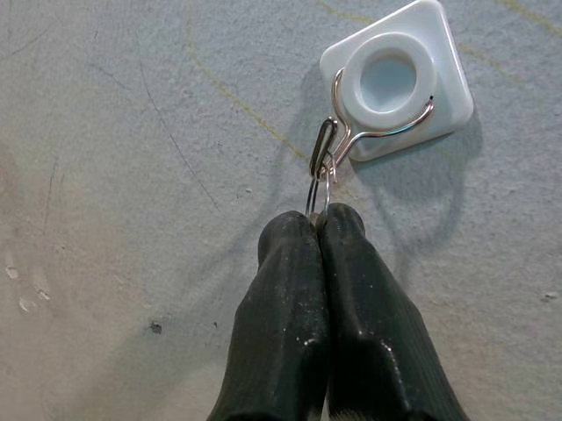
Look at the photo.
Distance of the point at column 119, row 25 from the lens? A rough figure will do. Answer in a sentence.
Answer: As far as I can tell, the point at column 119, row 25 is 18 centimetres from the camera.
What is the direct line distance between the point at column 407, row 13 and the white square hook near column 395, row 83? A rough figure will do. Answer in a sentence.
Answer: The straight-line distance between the point at column 407, row 13 and the white square hook near column 395, row 83 is 2 centimetres.
What's the distance from my viewpoint to the white square hook near column 395, row 83? A rough figure will do. Answer in a sentence.
Answer: In camera coordinates, the white square hook near column 395, row 83 has a depth of 12 centimetres.
does the point at column 362, row 148 sit further than 28 centimetres away from the lens
Answer: nope
How long would a straight line from the point at column 397, row 277 to the point at column 119, row 25 be? A rough figure will do. Answer in a sentence.
Answer: A straight line from the point at column 397, row 277 to the point at column 119, row 25 would be 18 centimetres long.
